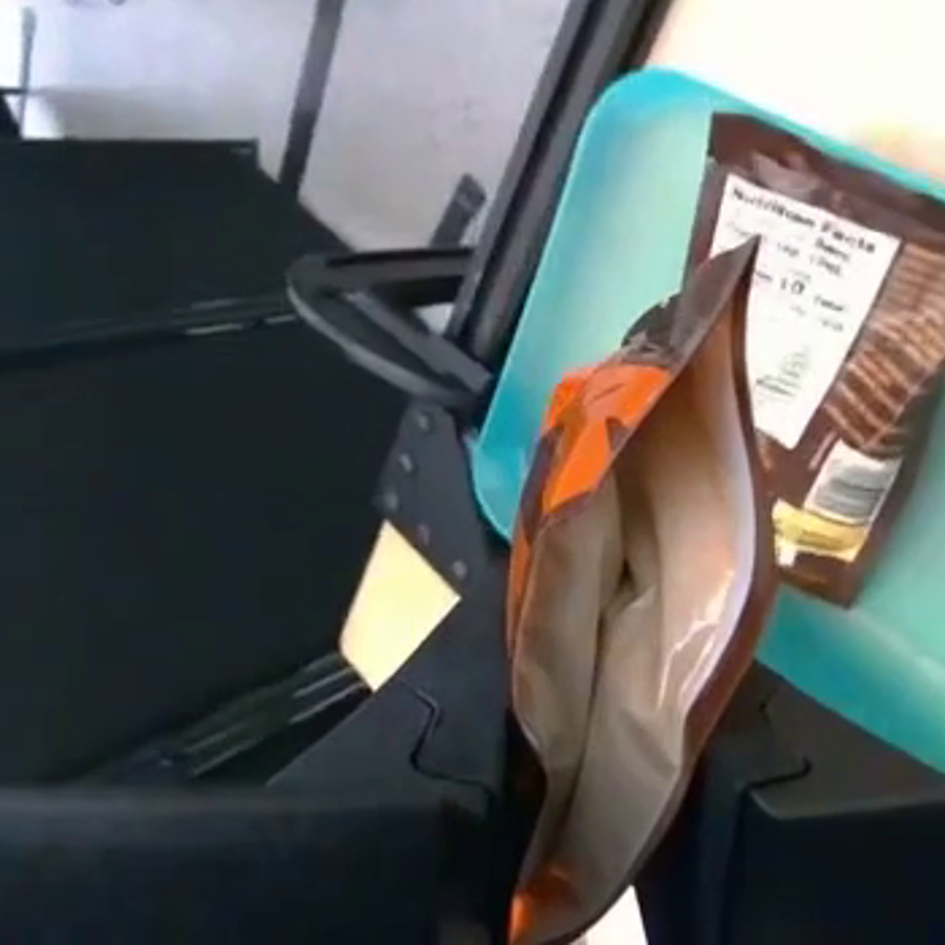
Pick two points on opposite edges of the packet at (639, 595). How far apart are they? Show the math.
Actual size ≈ 2.1 cm
Edges: (508, 596), (772, 594)
Size in pixels = sqrt((772 - 508)^2 + (596 - 594)^2) = 264 px
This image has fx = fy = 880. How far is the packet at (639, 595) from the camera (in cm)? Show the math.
Distance from the camera = focal length * actual size / size in pixels = 880 * 2.1 / 264 = 7.0 cm
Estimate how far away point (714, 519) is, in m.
0.070
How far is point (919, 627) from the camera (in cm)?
23.3
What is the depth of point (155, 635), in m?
0.894
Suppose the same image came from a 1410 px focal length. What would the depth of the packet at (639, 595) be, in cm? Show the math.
Distance from the camera = focal length * actual size / size in pixels = 1410 * 2.1 / 264 = 11.2 cm
